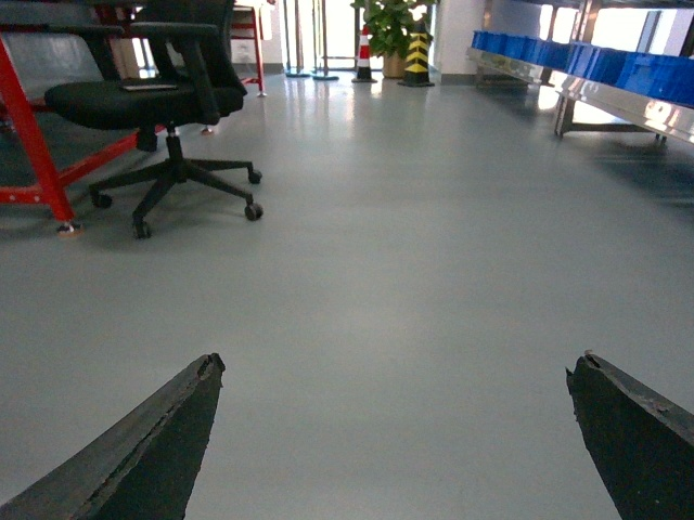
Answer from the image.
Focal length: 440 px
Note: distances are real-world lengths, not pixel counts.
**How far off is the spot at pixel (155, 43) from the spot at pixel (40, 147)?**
0.59 m

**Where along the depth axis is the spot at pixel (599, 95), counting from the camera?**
1.92 m

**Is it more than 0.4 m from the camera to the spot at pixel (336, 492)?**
yes

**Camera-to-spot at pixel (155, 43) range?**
1.62 m

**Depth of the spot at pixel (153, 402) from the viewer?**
0.08 m

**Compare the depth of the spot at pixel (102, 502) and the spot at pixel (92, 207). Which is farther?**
the spot at pixel (92, 207)

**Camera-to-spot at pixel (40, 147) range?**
1.35 m

